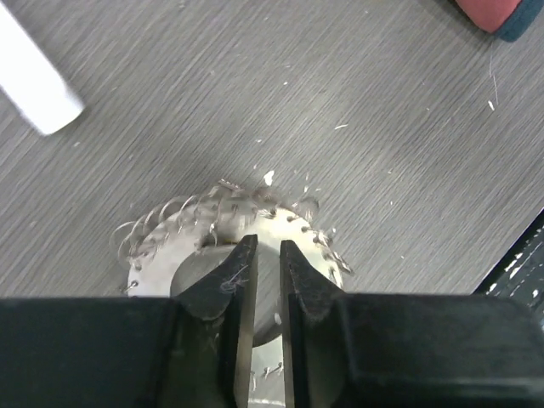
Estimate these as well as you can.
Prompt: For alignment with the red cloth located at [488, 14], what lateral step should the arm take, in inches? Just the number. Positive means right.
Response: 5.9

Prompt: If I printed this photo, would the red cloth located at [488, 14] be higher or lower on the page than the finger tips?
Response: higher

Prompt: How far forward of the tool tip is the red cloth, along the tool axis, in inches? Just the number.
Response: 6.4

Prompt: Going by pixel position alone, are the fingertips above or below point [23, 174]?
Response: below

